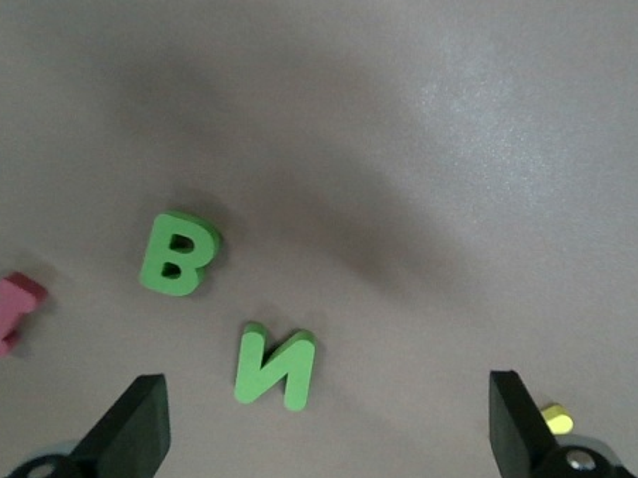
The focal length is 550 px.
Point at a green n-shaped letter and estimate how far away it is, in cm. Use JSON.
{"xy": [288, 363], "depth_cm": 21.9}
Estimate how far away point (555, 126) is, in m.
0.209
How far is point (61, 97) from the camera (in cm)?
20.4
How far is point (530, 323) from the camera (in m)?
0.224
